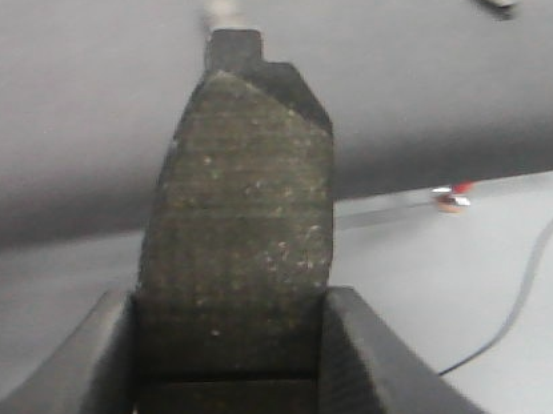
Tell me the distance from the viewpoint to the spot at (84, 79). No need to be exact. Say it as you would aloud.

twenty-three inches

Estimate how far from the lens the spot at (49, 241) is. No need to be exact. Say it as you would aloud.

twenty inches

Which sits closer to the camera, the spot at (117, 85) or the spot at (41, 276), in this frame?

the spot at (117, 85)

Distance between the spot at (413, 258) and the spot at (49, 241) please
No need to be exact. Say it as you would aloud.

forty-seven inches

